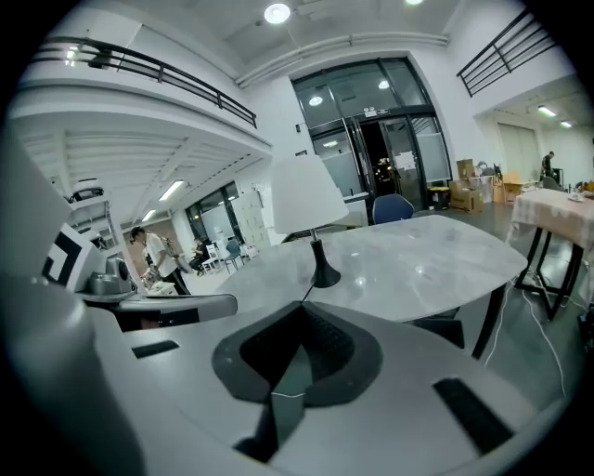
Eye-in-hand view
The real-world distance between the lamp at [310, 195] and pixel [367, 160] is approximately 11.0 feet.
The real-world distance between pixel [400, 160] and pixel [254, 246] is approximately 14.5 feet.
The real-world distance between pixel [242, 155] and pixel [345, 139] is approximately 8.9 feet.
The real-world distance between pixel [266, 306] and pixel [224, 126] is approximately 8.9 feet.
